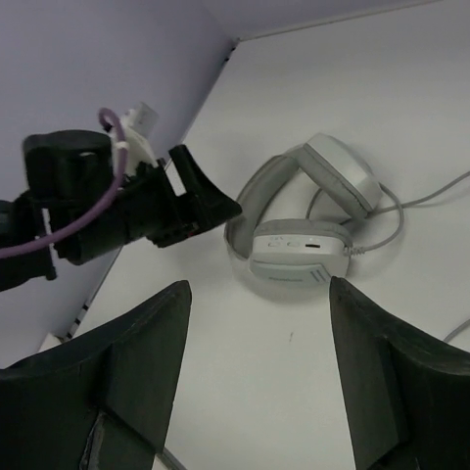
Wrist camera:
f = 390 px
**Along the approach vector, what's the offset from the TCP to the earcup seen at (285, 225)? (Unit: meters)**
about 0.183 meters

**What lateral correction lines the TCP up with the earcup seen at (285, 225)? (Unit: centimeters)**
1.9 centimeters right

